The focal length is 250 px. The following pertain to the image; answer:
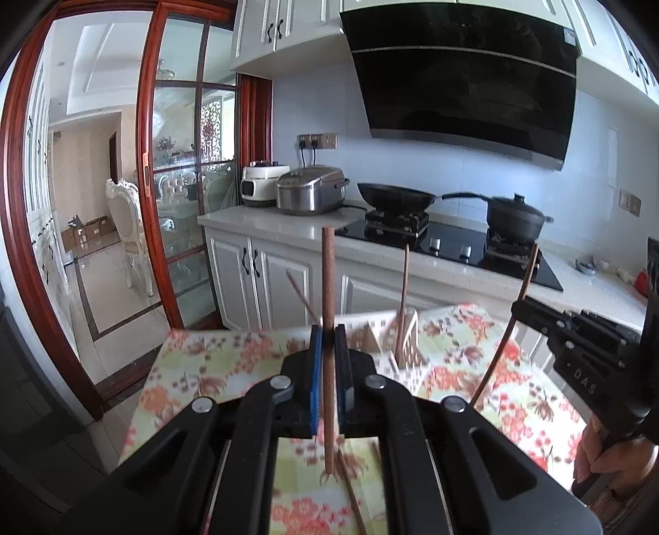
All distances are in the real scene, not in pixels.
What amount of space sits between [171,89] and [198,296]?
1285 mm

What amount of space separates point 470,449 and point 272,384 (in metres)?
0.07

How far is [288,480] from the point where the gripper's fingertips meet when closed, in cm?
27.3

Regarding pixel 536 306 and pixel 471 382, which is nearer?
pixel 536 306

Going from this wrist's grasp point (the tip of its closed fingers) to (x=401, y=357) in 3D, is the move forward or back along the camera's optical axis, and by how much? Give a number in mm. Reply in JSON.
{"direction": "forward", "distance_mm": 219}

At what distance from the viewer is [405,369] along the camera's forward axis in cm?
30.8

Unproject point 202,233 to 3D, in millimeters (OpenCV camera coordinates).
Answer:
(-777, -232, 1422)

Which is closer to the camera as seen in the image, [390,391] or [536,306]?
[390,391]

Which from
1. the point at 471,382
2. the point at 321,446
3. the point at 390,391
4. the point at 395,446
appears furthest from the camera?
the point at 471,382

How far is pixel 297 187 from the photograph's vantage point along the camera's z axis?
104.7 centimetres

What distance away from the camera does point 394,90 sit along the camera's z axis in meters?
0.83

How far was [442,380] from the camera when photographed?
16.08 inches

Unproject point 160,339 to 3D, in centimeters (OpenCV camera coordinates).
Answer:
(-118.1, 48.2, 145.8)

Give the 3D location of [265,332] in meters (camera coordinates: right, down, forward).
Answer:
(-0.139, 0.136, 0.535)

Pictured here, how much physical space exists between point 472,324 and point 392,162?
89.7 centimetres

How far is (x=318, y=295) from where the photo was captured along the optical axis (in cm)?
94.6

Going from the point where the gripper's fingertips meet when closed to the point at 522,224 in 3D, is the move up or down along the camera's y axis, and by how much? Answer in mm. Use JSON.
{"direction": "up", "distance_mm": 183}

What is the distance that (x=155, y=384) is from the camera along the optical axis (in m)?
0.36

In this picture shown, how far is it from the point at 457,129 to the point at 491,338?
82.8cm

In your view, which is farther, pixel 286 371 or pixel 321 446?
pixel 321 446

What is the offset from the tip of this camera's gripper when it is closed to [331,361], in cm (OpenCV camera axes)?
(0.2, 1.1, -0.7)

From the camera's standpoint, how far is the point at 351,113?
1157 mm

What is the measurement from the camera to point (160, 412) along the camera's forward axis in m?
0.31

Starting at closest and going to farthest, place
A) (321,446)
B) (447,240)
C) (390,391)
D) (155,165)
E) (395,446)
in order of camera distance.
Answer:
(395,446)
(390,391)
(321,446)
(447,240)
(155,165)

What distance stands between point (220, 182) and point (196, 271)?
1.900 ft

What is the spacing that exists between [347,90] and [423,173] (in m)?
0.62

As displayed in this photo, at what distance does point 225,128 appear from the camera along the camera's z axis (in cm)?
132.7
